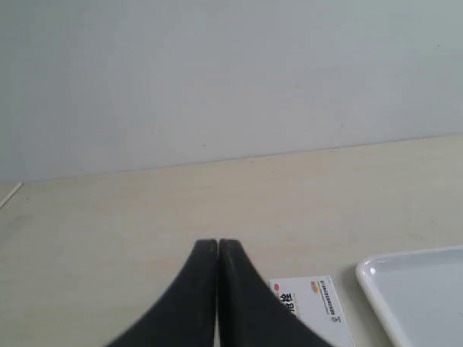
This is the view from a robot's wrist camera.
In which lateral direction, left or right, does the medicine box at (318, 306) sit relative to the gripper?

Confirmed: right.

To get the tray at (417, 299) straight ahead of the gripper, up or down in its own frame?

In gripper coordinates, the vertical direction toward the tray at (417, 299) is down.

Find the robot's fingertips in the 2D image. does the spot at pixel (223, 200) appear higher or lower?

In the 2D image, the spot at pixel (223, 200) appears higher than the robot's fingertips.

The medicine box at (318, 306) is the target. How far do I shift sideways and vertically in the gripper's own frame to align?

You'd move 0.091 meters to the right and 0.169 meters down.

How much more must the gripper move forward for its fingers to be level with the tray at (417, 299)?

0.193 meters along the approach axis.

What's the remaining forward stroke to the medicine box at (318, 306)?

Still 0.178 meters.

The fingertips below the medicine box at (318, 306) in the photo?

No.

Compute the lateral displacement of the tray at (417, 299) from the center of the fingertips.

That's 0.189 meters to the right.

